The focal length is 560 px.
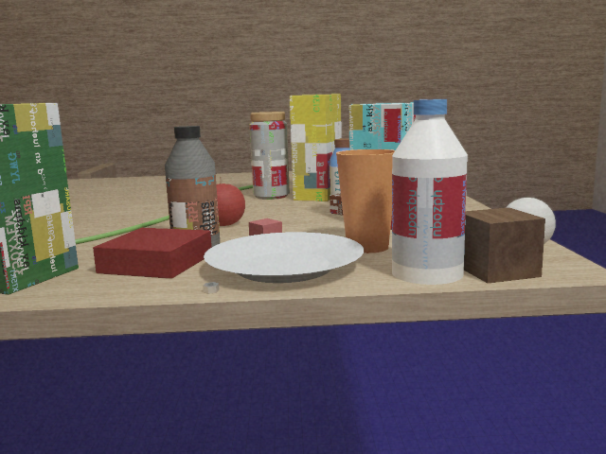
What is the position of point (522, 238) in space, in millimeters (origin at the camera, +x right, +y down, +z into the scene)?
(200, 11, 512)

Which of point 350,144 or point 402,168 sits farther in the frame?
point 350,144

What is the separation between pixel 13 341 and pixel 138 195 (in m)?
1.549

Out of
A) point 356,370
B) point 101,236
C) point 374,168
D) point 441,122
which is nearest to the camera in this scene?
point 441,122

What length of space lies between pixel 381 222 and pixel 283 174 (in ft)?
1.283

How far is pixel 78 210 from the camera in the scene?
94.5 cm

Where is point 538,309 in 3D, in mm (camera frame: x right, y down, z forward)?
(213, 75, 507)

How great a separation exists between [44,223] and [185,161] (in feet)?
0.541

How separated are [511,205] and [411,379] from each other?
1356 millimetres

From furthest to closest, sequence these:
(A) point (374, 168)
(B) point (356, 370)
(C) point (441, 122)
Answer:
(B) point (356, 370) → (A) point (374, 168) → (C) point (441, 122)

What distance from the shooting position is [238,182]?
121.1cm

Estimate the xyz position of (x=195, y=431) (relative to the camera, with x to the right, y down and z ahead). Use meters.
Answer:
(-0.307, 0.586, 1.602)

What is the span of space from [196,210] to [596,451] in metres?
1.337

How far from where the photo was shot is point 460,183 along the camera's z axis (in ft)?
1.652

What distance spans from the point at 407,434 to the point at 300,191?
0.920m

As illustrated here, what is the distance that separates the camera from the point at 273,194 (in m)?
0.977

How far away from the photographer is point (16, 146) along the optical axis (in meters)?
0.525

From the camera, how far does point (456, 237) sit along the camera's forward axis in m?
0.512

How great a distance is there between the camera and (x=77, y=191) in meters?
1.155

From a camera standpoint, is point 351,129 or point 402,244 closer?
point 402,244

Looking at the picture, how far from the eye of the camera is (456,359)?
6.495 feet

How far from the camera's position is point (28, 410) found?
174.8 centimetres

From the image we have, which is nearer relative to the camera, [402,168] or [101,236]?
[402,168]
